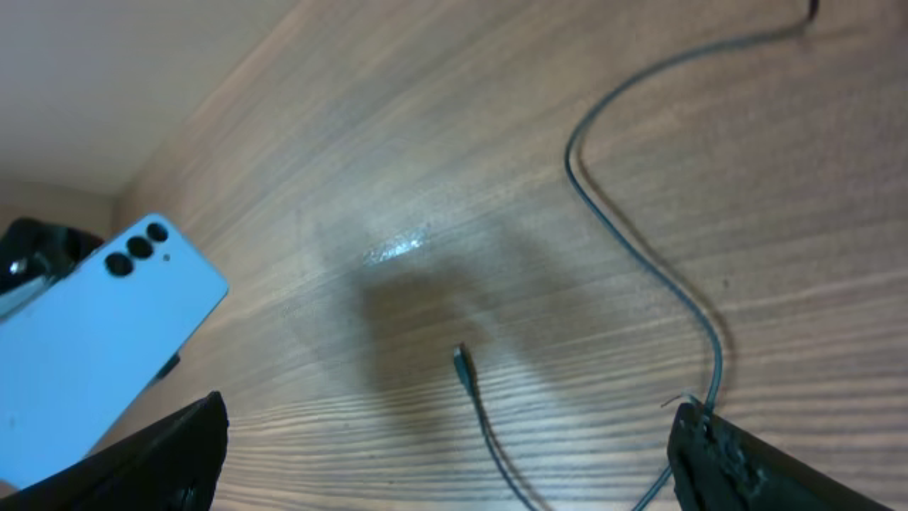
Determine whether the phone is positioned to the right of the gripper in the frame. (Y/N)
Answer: N.
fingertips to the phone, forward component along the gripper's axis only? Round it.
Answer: About 0.13 m.
